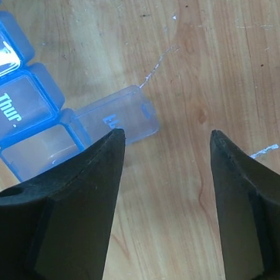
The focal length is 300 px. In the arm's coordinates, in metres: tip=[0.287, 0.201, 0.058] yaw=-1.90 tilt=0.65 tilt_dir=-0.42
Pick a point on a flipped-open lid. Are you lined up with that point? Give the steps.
Flipped-open lid: pixel (120, 113)
Spot straight below the gripper: (165, 114)
Gap right in the image ≈ -0.025 m
Gap up in the image ≈ 0.006 m
Image right, in the arm's axes = (cos(yaw), sin(yaw)) = (cos(-1.90), sin(-1.90)) = (-0.323, -0.946)
Image up, in the arm's axes = (-sin(yaw), cos(yaw)) = (0.946, -0.323)
Move = gap right * image right + gap up * image up = -0.025 * (-0.323, -0.946) + 0.006 * (0.946, -0.323) = (0.014, 0.022) m
Goal = tip + move = (0.287, 0.201) + (0.014, 0.022) = (0.301, 0.223) m
Length of the move = sqrt(0.014^2 + 0.022^2) = 0.026 m
Lined up (within 0.02 m)? 0.026 >= 0.02, so no
